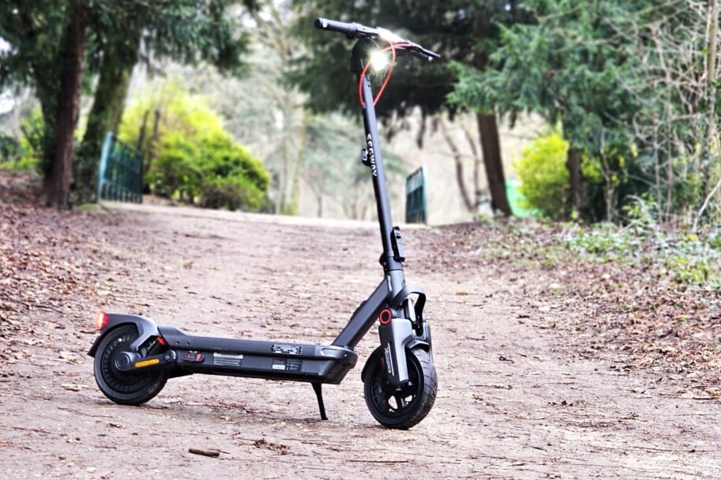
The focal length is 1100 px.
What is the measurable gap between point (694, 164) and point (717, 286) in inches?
224

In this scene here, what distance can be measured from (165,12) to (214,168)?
8.73 metres

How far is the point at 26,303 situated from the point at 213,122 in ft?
55.5

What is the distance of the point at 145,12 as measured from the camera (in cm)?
1501

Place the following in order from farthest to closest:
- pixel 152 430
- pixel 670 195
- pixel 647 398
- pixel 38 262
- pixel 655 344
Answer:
pixel 670 195
pixel 38 262
pixel 655 344
pixel 647 398
pixel 152 430

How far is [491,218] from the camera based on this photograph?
19935 millimetres

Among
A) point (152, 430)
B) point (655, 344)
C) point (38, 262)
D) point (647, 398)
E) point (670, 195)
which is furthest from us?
point (670, 195)

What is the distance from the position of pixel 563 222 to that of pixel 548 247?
4589 millimetres

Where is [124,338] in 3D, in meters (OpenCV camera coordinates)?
(-1.17, 0.49, 5.46)

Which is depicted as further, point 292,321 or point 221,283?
point 221,283

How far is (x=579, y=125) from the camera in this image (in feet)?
57.2

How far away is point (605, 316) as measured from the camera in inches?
363

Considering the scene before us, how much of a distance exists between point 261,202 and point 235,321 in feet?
53.0

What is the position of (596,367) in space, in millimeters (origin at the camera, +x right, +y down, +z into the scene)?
(1598, 864, 7546)

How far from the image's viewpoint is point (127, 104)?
2637 cm

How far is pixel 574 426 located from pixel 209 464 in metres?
2.18

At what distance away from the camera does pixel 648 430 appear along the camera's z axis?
5.64 metres

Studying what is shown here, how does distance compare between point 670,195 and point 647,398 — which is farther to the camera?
point 670,195

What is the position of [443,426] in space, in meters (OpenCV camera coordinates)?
(0.41, 0.91, 5.42)

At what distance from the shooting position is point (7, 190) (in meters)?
16.5

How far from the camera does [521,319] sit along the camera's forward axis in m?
9.43

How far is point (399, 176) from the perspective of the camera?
141ft

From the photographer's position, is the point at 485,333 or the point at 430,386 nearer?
the point at 430,386
